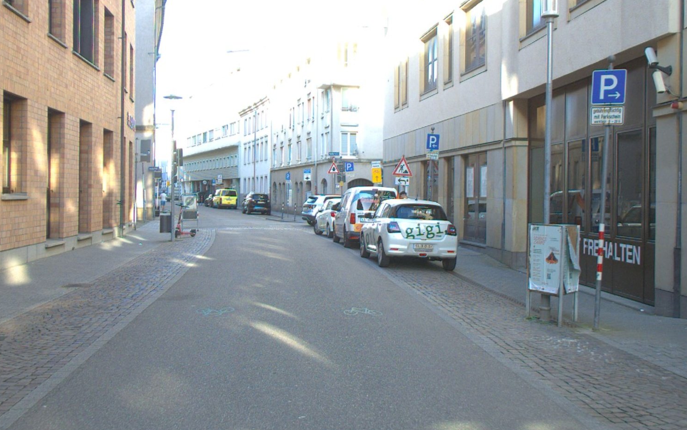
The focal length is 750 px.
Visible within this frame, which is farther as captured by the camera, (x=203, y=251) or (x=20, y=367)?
(x=203, y=251)

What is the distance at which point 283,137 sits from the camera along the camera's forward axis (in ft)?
201

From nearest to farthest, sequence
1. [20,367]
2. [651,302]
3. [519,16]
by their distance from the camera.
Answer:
[20,367], [651,302], [519,16]

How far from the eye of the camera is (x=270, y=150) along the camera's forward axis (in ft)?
221

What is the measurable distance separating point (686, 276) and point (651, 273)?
202cm

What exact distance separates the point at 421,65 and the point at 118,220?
1235 centimetres

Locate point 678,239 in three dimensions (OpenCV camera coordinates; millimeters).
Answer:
(5025, 345, 11470)

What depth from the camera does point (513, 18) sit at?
18.8 meters

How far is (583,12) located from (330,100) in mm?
32195

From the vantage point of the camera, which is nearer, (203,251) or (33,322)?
(33,322)

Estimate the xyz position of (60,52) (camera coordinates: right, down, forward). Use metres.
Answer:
(-7.23, -3.95, 18.78)

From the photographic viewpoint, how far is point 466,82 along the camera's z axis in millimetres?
22974

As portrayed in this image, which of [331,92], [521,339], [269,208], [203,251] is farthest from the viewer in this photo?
[269,208]

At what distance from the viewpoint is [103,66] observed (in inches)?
922

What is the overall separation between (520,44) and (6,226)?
12374 millimetres

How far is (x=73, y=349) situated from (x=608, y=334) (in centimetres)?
622

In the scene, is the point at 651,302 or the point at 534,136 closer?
the point at 651,302

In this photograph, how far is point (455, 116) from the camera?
79.3ft

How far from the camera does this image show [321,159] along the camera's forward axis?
4879 centimetres

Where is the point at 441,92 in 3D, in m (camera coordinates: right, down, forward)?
(3.32, -3.98, 25.50)

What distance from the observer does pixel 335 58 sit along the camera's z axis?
45345mm

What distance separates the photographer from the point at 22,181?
647 inches

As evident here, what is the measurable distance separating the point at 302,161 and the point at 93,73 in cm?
3236
